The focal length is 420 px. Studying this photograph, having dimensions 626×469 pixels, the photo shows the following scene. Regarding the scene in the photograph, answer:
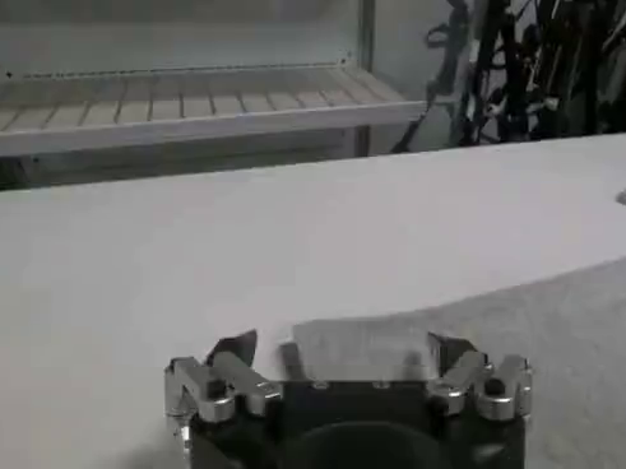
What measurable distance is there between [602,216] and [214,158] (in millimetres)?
949

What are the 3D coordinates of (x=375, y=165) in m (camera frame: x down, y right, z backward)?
(-0.074, 0.067, -0.450)

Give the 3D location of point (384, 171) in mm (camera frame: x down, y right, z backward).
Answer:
(-65, 74, -435)

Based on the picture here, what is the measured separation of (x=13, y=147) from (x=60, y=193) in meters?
0.416

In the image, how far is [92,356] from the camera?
0.230 metres

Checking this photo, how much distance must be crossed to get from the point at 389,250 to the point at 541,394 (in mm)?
140

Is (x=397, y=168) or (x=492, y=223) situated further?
(x=397, y=168)

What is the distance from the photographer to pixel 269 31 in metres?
1.055

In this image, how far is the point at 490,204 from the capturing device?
0.381m

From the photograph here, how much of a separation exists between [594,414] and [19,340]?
308 mm

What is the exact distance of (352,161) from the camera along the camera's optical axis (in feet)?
1.498

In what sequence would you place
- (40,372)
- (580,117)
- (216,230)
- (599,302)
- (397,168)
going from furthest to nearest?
(580,117), (397,168), (216,230), (599,302), (40,372)

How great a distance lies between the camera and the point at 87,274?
0.948ft

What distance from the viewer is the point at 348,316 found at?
25.8 cm

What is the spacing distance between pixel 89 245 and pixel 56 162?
87.3 cm

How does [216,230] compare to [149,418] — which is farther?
[216,230]

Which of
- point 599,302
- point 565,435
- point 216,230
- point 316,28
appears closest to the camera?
point 565,435

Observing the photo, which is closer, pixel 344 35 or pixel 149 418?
pixel 149 418

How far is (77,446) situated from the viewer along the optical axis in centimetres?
18.7

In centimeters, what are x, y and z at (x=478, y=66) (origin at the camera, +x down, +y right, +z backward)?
(-39.0, 38.6, -97.5)

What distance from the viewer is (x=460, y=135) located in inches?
42.08

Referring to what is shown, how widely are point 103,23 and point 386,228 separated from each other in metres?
0.930

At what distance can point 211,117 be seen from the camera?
2.489 feet
